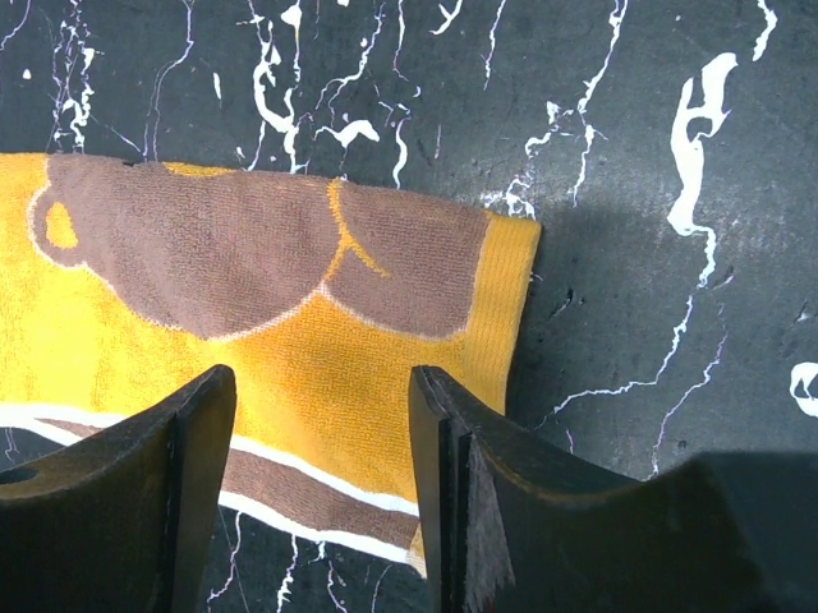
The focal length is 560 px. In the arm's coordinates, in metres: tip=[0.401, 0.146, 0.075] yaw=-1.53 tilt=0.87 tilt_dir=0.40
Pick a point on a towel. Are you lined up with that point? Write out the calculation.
Towel: at (40, 284)
Where the gripper would land, going straight down: (377, 350)
Gap right in the image ~ -0.159 m
Gap up in the image ~ 0.022 m
Image right, in the arm's axes = (cos(yaw), sin(yaw)) = (cos(-1.53), sin(-1.53)) = (0.041, -0.999)
Image up, in the arm's axes = (-sin(yaw), cos(yaw)) = (0.999, 0.041)
Move = gap right * image right + gap up * image up = -0.159 * (0.041, -0.999) + 0.022 * (0.999, 0.041) = (0.015, 0.160) m
New position = tip + move = (0.401, 0.146) + (0.015, 0.160) = (0.416, 0.306) m
Length of the move = sqrt(0.015**2 + 0.160**2) = 0.161 m
Lined up (within 0.02 m)? 0.161 >= 0.02, so no
